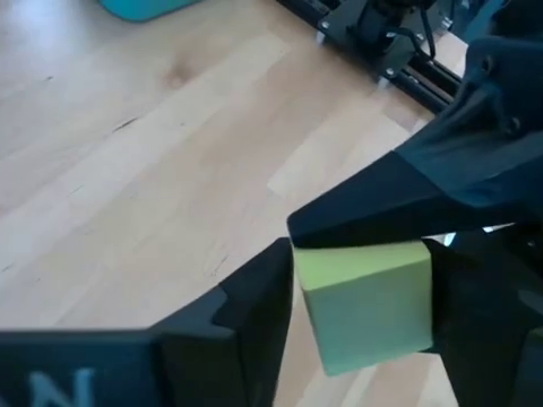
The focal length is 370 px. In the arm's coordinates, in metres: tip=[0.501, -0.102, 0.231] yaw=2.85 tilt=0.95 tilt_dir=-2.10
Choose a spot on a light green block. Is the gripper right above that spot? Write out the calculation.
Light green block: pixel (364, 283)
Spot straight below the gripper: (355, 263)
Gap right in the picture: about -0.005 m (as if seen from straight overhead; perspective puts the point's pixel right of the landing spot)
Gap up in the picture: about -0.012 m
Picture right, in the arm's axes = (cos(yaw), sin(yaw)) = (cos(2.85), sin(2.85)) = (-0.958, 0.287)
Picture up, in the arm's axes = (-sin(yaw), cos(yaw)) = (-0.287, -0.958)
Move = gap right * picture right + gap up * picture up = -0.005 * (-0.958, 0.287) + (-0.012) * (-0.287, -0.958) = (0.008, 0.010) m
Target = tip + move = (0.501, -0.102) + (0.008, 0.010) = (0.509, -0.092) m
Distance to move = sqrt(0.008^2 + 0.010^2) = 0.013 m
Lined up (within 0.02 m)? 0.013 < 0.02, so yes
